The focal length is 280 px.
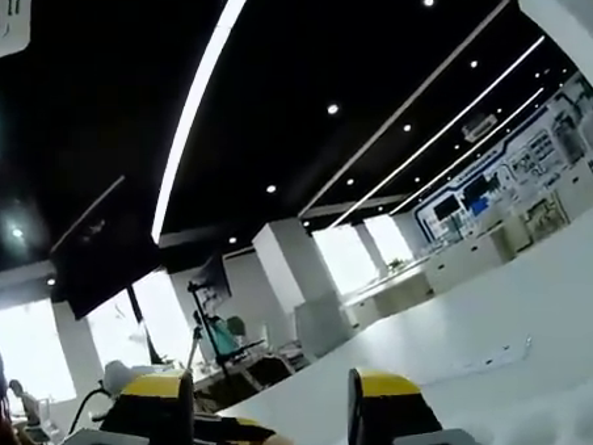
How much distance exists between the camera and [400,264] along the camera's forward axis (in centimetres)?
574.7

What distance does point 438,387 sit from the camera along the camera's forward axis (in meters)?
0.291

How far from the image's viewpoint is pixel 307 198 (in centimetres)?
480.4

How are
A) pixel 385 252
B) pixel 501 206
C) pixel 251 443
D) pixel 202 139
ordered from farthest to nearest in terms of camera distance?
pixel 385 252 > pixel 202 139 > pixel 501 206 > pixel 251 443

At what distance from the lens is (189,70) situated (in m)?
1.911

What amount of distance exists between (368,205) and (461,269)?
3.420 m

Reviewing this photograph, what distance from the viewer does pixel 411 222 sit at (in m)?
5.949

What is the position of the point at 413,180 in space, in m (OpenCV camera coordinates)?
(2.631, -0.961, 5.759)

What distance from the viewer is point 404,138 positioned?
14.555ft

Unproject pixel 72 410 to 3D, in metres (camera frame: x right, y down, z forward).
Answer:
(-3.417, 2.885, 2.453)

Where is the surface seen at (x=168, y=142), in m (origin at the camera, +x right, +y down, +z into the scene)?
(-1.235, -0.810, 2.434)

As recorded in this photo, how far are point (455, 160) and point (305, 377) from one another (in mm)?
6243

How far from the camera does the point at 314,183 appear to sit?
4469mm

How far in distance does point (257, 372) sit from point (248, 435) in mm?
2122

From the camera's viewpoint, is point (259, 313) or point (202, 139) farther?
point (259, 313)

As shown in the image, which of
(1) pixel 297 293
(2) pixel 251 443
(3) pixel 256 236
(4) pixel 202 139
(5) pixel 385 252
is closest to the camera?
(2) pixel 251 443

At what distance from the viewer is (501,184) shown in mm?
4660

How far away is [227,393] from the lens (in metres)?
2.095

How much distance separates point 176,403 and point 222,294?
1.945 metres

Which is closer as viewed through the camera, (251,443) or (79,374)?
(251,443)

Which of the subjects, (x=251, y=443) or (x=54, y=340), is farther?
(x=54, y=340)

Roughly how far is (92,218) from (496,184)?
21.266 feet

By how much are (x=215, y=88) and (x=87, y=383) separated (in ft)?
15.133
